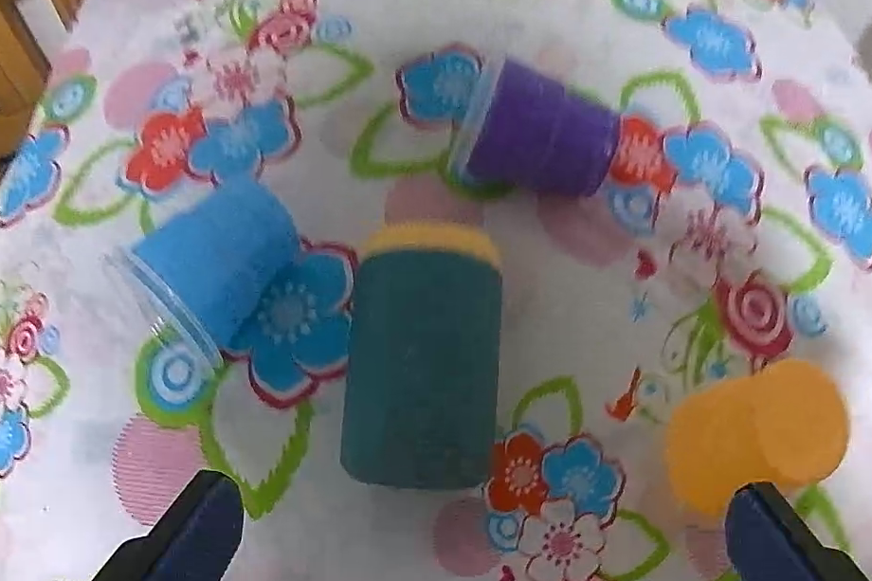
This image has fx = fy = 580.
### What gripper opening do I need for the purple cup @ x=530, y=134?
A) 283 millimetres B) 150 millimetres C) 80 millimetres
C

